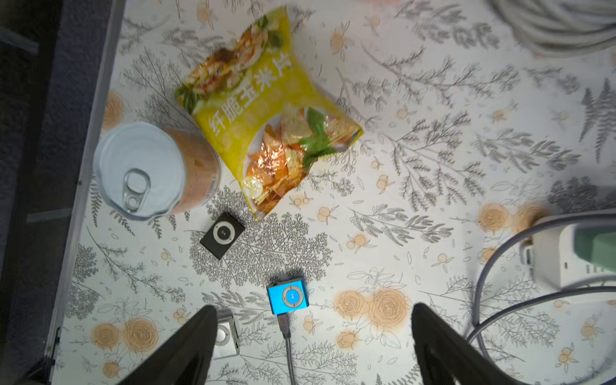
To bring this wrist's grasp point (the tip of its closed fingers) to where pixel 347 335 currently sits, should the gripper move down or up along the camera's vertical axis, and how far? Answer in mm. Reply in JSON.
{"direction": "down", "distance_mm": 100}

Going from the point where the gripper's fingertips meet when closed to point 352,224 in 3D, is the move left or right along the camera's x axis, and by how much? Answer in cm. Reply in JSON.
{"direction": "right", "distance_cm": 4.4}

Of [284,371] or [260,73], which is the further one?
[284,371]

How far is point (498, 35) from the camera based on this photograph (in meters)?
0.21

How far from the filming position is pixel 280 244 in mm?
236

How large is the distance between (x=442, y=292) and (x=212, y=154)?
28.0 centimetres

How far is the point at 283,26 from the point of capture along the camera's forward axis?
0.18 meters

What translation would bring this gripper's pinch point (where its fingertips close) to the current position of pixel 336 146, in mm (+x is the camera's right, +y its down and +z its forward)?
(23, -89, 103)

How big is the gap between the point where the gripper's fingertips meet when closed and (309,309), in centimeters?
16.3

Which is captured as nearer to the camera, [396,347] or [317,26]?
[317,26]

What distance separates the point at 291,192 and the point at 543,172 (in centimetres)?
26.0

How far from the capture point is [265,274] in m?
0.24

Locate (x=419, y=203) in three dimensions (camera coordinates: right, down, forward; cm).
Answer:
(11.4, 1.2, 22.8)

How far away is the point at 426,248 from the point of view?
0.759ft

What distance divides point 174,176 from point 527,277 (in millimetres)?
358

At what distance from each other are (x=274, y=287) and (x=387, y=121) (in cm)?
20.1

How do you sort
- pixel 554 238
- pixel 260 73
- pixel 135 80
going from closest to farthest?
pixel 260 73 < pixel 554 238 < pixel 135 80

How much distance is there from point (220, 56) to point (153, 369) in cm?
21.6

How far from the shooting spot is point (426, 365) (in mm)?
75

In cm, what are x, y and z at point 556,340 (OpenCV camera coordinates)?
(26.7, 15.3, 23.5)

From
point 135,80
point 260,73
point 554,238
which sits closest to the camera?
point 260,73

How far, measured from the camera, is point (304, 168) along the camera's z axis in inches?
7.83

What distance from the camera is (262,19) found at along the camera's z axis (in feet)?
0.64

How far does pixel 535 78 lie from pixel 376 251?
0.23 m

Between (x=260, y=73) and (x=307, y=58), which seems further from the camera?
(x=307, y=58)

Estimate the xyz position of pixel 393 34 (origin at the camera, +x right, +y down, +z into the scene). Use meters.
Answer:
(0.082, -0.147, 0.216)

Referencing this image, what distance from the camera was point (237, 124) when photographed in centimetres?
18.6
